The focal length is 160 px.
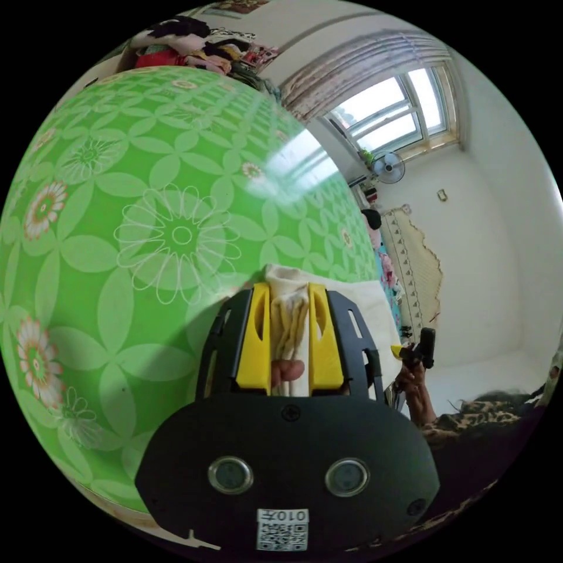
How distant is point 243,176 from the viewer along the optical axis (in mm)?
199

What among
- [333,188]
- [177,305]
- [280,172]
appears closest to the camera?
[177,305]

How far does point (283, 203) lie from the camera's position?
0.811ft

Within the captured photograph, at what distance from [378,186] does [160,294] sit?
11.031 ft

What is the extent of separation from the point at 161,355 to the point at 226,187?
0.191m

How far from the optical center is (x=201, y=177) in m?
0.152

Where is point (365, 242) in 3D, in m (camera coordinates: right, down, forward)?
(0.293, -0.161, 0.540)

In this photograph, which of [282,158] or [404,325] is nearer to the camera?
[282,158]

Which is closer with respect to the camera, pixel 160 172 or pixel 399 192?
pixel 160 172

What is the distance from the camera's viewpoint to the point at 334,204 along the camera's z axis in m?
0.417

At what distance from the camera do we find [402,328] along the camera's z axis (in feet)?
6.639

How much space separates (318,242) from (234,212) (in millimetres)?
167

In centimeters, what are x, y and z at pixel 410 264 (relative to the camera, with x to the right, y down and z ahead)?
(187.0, -34.1, 198.9)

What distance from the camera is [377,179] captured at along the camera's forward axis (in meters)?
2.245

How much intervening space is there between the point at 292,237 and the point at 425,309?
2.619 m

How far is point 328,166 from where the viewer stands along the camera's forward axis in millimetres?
510

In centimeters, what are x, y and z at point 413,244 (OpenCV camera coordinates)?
(193.2, -64.3, 196.2)

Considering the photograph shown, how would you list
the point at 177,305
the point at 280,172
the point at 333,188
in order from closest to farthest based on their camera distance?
the point at 177,305, the point at 280,172, the point at 333,188

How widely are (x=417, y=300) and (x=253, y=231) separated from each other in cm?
263.6

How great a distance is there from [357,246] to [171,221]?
473mm

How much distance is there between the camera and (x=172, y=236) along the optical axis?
0.124m

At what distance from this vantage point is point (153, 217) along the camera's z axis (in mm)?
112

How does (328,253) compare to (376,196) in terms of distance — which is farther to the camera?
(376,196)
